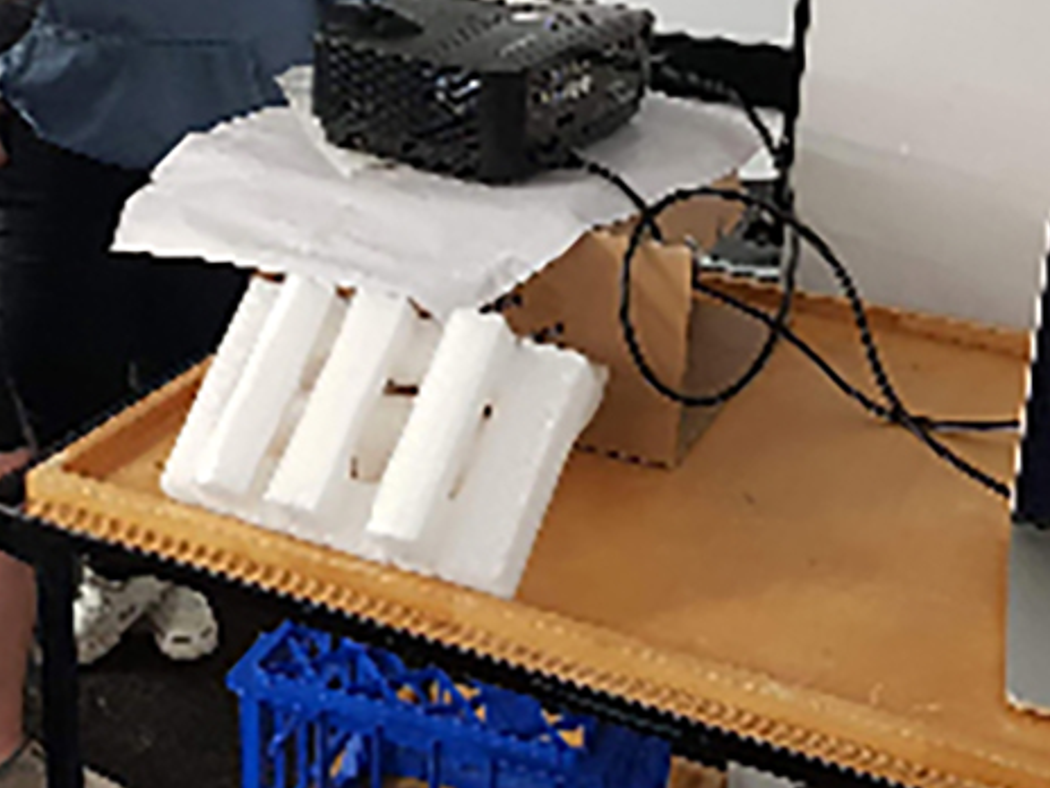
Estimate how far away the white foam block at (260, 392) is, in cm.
117.9
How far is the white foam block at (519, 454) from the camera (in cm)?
112.9
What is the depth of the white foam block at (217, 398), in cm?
121.5
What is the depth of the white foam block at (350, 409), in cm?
115.1
